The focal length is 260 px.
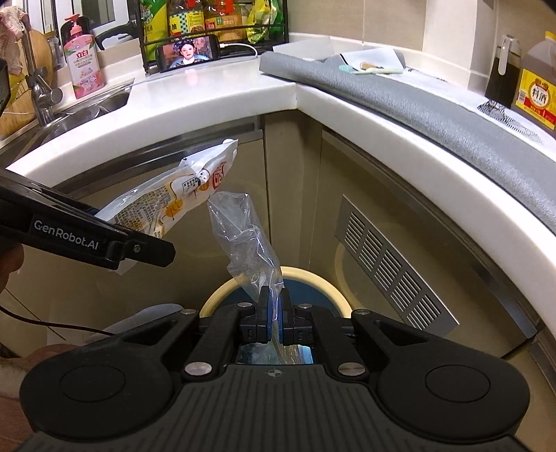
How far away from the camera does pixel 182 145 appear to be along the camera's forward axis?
0.308 metres

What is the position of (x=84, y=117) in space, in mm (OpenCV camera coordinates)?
(-396, -235, 384)

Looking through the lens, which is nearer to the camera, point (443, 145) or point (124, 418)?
point (124, 418)

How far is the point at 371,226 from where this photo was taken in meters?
0.314

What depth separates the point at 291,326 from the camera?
3.60 inches

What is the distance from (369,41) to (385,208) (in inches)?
16.16

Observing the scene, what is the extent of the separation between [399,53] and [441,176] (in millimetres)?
469

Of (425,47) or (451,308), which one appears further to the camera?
(425,47)

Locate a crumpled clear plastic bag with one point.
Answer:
(243, 236)

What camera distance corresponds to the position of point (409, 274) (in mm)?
271

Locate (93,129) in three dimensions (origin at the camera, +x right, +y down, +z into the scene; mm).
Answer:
(-242, -136, 260)

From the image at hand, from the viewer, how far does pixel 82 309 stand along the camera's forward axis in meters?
0.381

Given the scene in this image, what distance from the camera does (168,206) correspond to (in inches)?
6.78

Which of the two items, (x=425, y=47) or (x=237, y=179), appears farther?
(x=425, y=47)

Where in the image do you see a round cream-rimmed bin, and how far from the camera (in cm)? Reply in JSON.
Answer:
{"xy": [315, 278], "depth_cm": 47.8}

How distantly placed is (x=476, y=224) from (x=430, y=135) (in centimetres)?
8.5

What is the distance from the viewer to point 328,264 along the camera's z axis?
1.548 ft

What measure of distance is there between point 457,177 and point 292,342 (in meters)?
0.168

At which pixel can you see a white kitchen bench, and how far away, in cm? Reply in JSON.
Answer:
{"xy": [215, 104], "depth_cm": 28.6}
